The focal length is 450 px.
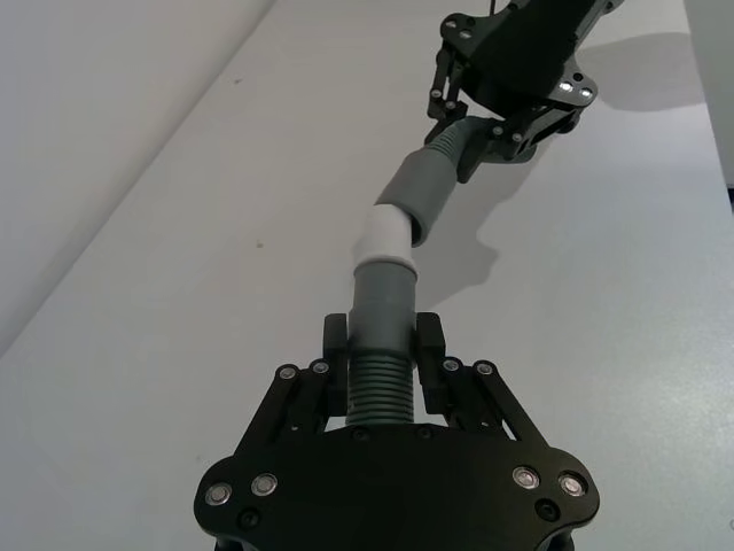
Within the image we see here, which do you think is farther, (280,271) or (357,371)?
(280,271)

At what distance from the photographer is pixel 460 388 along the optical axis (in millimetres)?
138

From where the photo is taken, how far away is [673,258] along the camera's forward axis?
29.9 centimetres

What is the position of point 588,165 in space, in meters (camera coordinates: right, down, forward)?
(0.177, -0.089, 0.356)

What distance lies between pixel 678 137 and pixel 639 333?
0.615 feet

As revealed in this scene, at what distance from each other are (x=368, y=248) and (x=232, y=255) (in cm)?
19.8

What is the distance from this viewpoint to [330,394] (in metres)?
0.142

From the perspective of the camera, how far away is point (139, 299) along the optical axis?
0.314 metres

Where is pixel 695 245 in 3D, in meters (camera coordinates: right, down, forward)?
(0.223, -0.022, 0.302)

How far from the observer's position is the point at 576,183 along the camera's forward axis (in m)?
0.349

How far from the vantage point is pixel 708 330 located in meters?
0.269

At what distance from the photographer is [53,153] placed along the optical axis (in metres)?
0.387

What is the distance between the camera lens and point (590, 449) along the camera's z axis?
23.2cm

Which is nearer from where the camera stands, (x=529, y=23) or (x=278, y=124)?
(x=529, y=23)

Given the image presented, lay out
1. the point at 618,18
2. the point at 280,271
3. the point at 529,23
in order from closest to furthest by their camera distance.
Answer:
1. the point at 529,23
2. the point at 280,271
3. the point at 618,18

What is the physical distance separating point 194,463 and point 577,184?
32.5cm

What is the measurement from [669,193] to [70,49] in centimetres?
50.9

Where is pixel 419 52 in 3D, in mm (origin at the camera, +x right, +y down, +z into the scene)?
(64, -271, 541)

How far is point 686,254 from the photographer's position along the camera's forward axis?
299 millimetres

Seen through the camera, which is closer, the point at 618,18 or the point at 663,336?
the point at 663,336

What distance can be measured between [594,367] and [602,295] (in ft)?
0.177

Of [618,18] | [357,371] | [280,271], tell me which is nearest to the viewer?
[357,371]

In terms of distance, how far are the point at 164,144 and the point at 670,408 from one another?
1.648 ft
